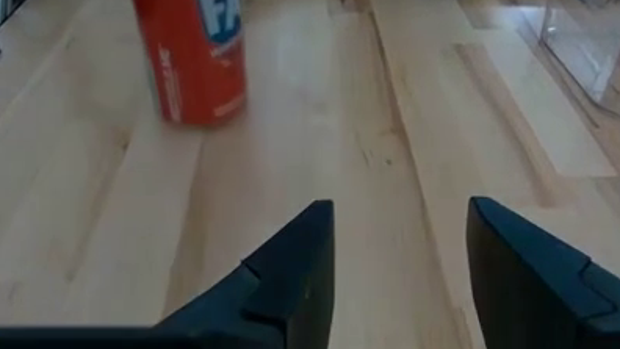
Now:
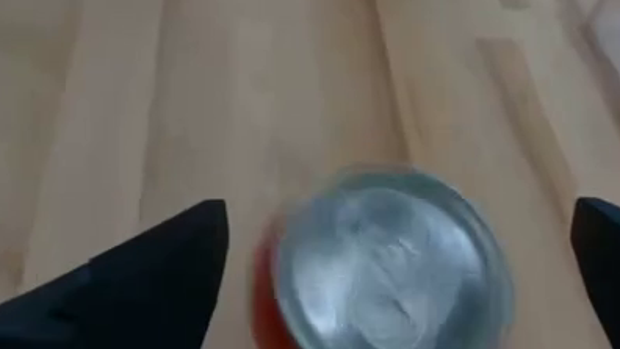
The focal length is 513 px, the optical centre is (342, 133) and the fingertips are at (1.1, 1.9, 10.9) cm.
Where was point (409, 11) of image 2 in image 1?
[404, 33]
